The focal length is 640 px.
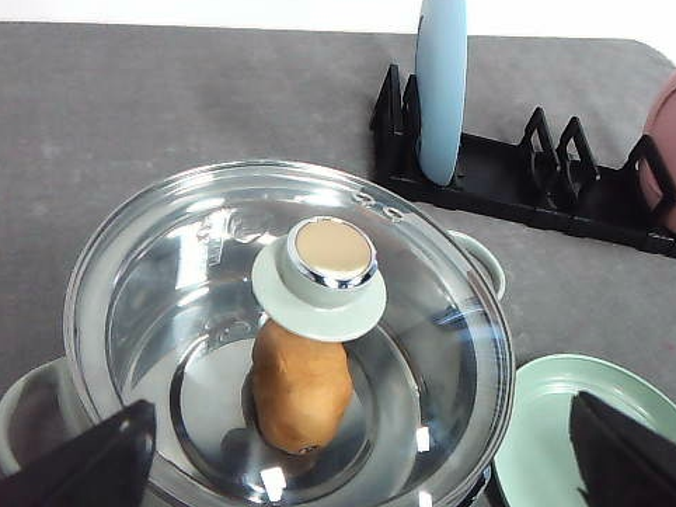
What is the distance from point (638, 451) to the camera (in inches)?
3.86

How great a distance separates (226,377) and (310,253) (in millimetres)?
163

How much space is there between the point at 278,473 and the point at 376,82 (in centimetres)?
54.1

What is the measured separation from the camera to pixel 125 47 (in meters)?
0.717

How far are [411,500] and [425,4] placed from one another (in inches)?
16.25

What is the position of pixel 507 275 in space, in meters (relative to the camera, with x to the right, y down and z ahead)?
(0.167, 0.022, 0.623)

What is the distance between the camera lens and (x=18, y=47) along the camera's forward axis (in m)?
0.673

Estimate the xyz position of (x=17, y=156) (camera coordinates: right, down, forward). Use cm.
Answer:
(-27.8, -8.4, 57.4)

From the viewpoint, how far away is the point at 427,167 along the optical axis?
620mm

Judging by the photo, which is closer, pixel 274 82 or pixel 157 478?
pixel 157 478

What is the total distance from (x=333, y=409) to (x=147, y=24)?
0.569m

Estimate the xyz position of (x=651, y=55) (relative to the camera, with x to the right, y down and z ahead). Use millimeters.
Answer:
(538, -340, 1075)

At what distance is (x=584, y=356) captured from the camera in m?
0.540

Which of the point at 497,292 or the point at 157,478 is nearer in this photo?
the point at 157,478

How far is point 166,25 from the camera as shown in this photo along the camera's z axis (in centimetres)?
76.6

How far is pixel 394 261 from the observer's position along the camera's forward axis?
0.429 meters

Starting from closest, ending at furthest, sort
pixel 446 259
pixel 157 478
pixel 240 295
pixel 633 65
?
pixel 157 478, pixel 446 259, pixel 240 295, pixel 633 65

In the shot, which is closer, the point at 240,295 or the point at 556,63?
the point at 240,295

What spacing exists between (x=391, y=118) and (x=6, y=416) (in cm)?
44.5

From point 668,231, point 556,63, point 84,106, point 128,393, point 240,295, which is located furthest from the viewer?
point 556,63

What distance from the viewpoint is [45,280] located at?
19.50 inches

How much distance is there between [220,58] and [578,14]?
58.2cm

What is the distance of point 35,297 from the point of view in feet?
1.588
